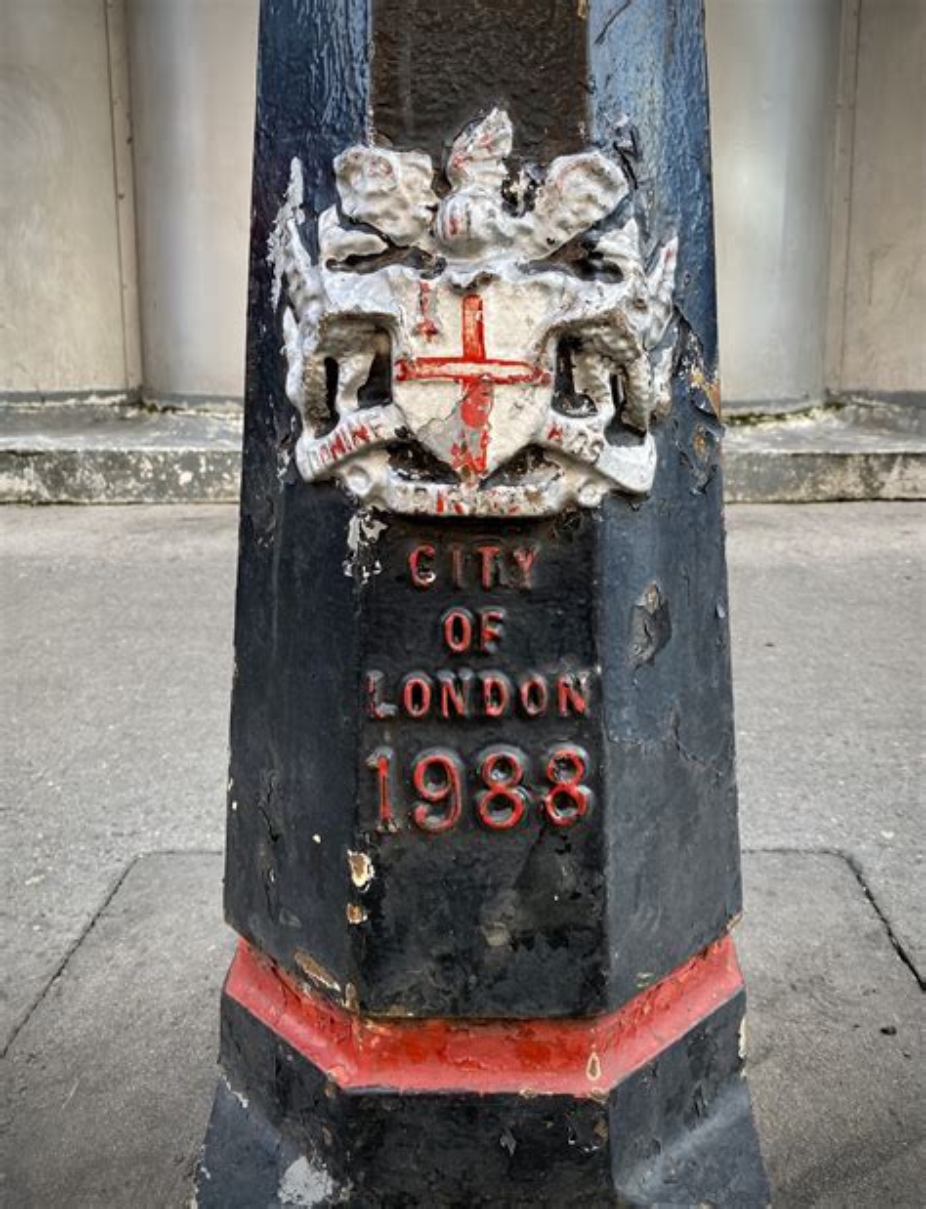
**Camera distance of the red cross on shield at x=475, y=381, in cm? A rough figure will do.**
90cm, roughly.

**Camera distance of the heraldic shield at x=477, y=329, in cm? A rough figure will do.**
89cm, roughly.

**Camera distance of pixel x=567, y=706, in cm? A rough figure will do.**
94cm, roughly.

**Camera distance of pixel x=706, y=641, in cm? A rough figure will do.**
100cm, roughly.

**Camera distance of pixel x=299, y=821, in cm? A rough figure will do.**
98cm, roughly.

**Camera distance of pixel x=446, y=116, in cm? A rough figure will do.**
90cm, roughly.

